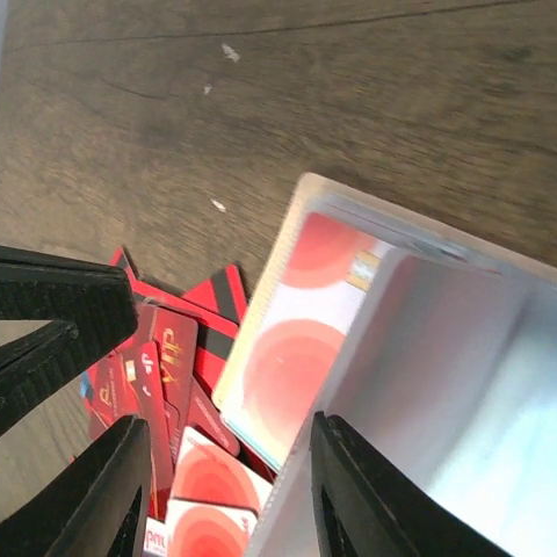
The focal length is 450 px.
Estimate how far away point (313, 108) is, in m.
0.17
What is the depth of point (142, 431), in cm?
9.3
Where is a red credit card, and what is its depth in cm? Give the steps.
Pixel: (140, 359)
Opposite edges: (137, 346), (166, 502)
Apparent size = √((166 − 137)² + (502 − 346)²) = 159 px
Real size ≈ 7.8 cm
Distance from the camera = focal length × real size / apparent size = 450 × 7.8 / 159 = 22.1 cm
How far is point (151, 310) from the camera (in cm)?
23.9
